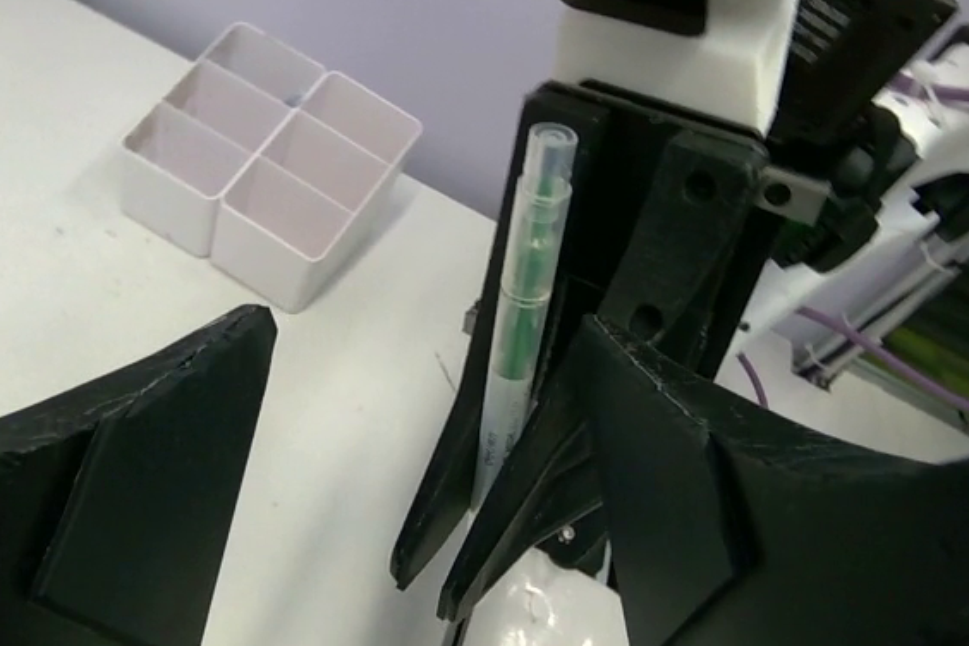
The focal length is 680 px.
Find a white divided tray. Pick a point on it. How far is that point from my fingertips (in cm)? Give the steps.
Where the fingertips would meet: at (420, 327), depth ≈ 14.9 cm
White divided tray: at (251, 181), depth ≈ 55.2 cm
Forward = object depth − fingertip depth = 55.2 − 14.9 = 40.3 cm
Right of the fingertips ≈ -15.5 cm
Down from the fingertips ≈ -7.4 cm
Distance = √(forward² + right² + down²) = √(40.3² + (-15.5)² + (-7.4)²) = 43.8 cm
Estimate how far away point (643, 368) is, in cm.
10.7
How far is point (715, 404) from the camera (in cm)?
9.1
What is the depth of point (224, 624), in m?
0.39
